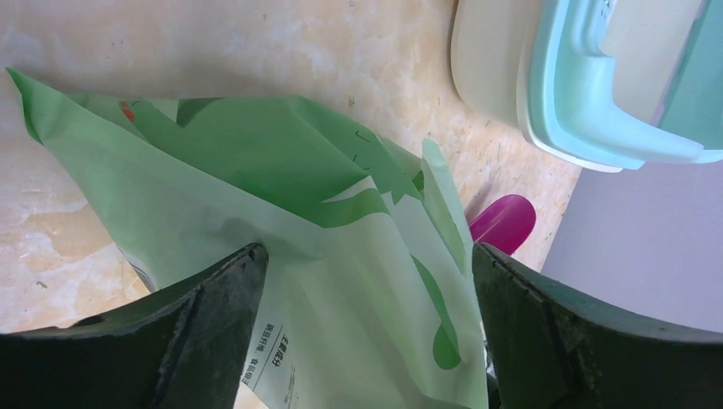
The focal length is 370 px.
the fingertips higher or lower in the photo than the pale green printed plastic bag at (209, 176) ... Lower.
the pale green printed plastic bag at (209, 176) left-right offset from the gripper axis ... 6.3 cm to the left.
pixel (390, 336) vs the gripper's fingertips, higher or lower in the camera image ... Lower.
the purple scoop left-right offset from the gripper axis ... 15.8 cm to the right.
